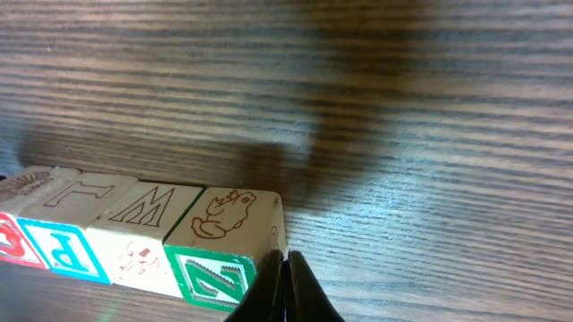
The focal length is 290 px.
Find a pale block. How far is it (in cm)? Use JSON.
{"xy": [55, 223], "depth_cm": 9.9}
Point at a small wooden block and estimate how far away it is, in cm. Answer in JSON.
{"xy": [229, 231], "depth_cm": 9.1}
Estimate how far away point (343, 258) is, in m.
0.115
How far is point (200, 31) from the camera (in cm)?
8.3
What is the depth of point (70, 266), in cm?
10.9
